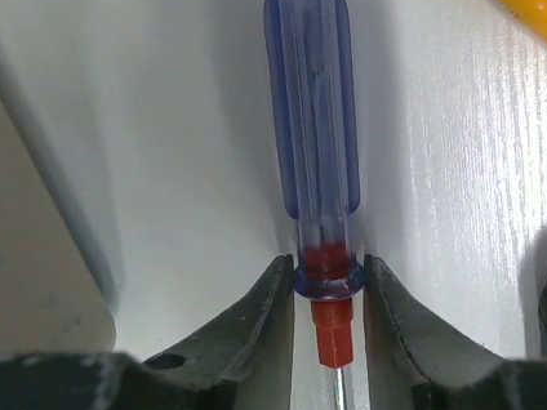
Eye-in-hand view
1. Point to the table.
470,157
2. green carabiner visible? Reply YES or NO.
NO.
